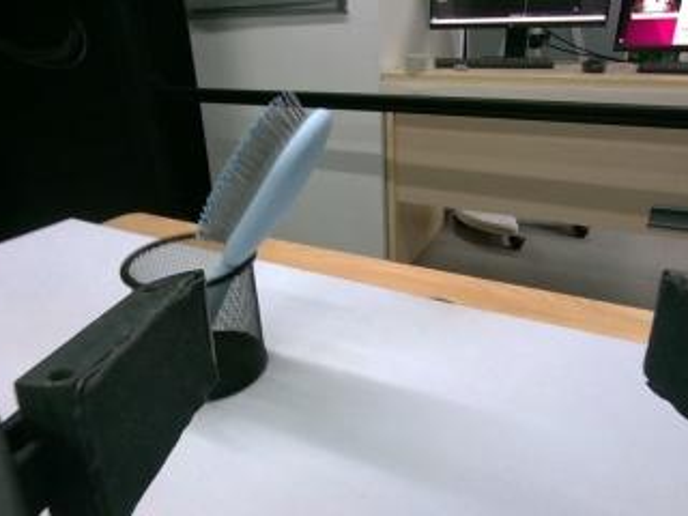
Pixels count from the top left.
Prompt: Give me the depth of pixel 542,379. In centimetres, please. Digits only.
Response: 33.8

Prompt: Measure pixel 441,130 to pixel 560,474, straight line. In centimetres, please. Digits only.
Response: 128.9

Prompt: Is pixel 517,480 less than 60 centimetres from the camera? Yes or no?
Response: Yes

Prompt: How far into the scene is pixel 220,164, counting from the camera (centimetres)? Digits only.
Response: 188.5

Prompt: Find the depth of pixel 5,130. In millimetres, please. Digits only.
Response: 1384

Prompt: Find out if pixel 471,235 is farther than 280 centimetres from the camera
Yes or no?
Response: No

